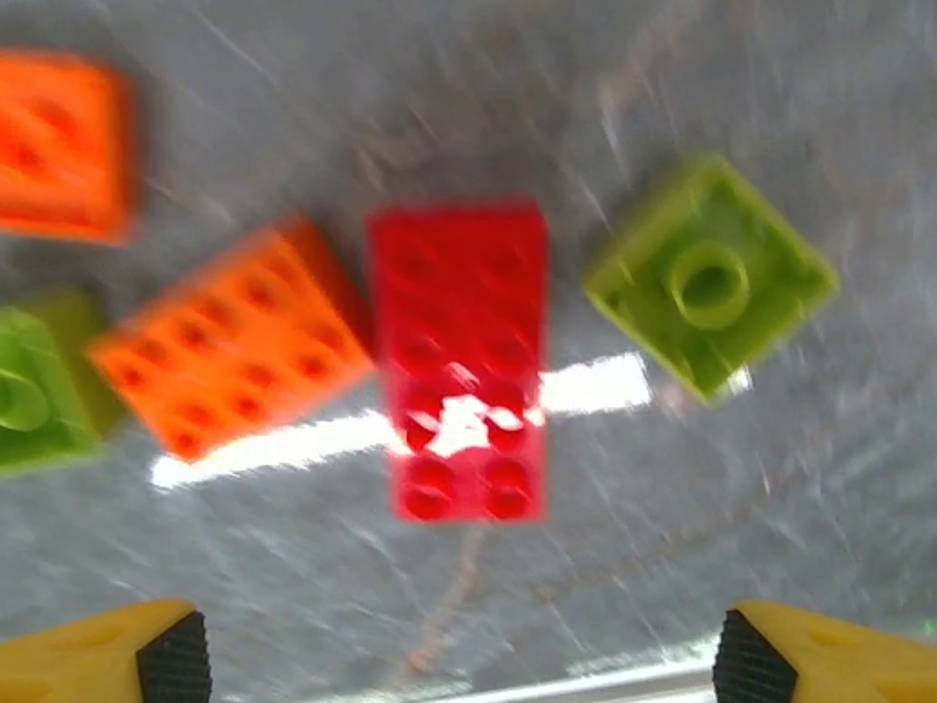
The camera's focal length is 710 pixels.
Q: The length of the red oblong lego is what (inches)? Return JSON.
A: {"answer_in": 2.5}
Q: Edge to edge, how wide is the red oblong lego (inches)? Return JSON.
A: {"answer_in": 1.2}
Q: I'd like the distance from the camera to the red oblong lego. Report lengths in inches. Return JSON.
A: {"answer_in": 5.3}
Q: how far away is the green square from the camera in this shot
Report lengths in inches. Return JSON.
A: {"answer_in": 5.0}
